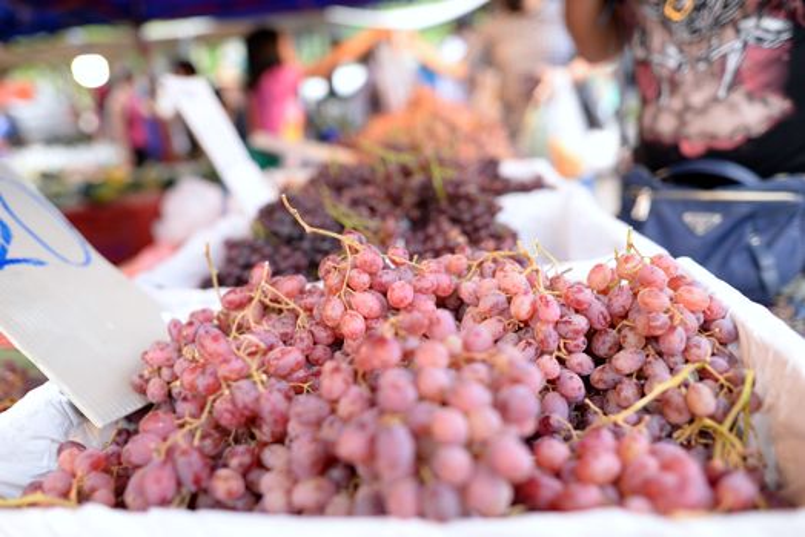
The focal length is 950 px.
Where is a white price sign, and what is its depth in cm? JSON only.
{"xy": [218, 140], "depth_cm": 128.8}
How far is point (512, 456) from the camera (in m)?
0.627
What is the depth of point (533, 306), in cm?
76.4
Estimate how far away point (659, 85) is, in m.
1.166
